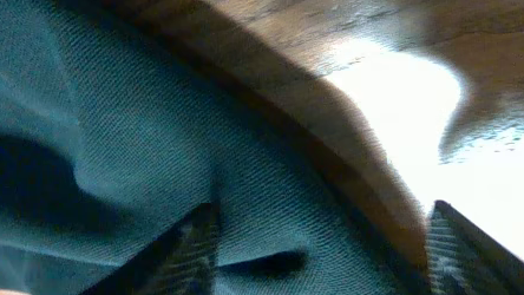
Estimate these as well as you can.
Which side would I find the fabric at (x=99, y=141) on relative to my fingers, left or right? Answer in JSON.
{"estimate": "left"}
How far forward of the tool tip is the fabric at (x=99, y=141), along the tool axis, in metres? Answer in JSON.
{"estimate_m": 0.019}
